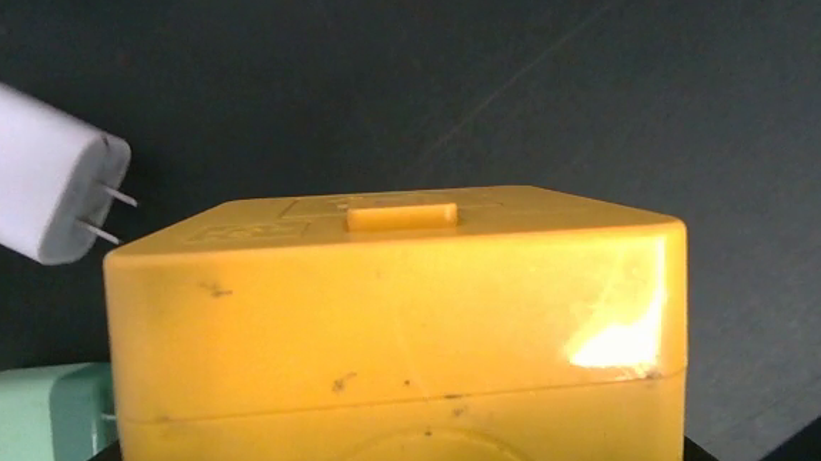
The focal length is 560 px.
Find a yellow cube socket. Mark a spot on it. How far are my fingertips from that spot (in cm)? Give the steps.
Where the fingertips would meet: at (414, 423), depth: about 9.6 cm
Yellow cube socket: at (433, 378), depth: about 5.5 cm
Ahead = object depth - fingertip depth = 5.5 - 9.6 = -4.1 cm
Right of the fingertips: about 0.2 cm
Down from the fingertips: about -1.8 cm
Total distance = sqrt(ahead^2 + right^2 + down^2) = sqrt((-4.1)^2 + 0.2^2 + (-1.8)^2) = 4.5 cm
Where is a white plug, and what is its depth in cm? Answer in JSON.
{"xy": [36, 174], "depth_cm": 15.6}
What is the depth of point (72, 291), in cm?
18.4
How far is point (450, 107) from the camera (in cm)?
18.0
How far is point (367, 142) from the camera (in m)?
0.181
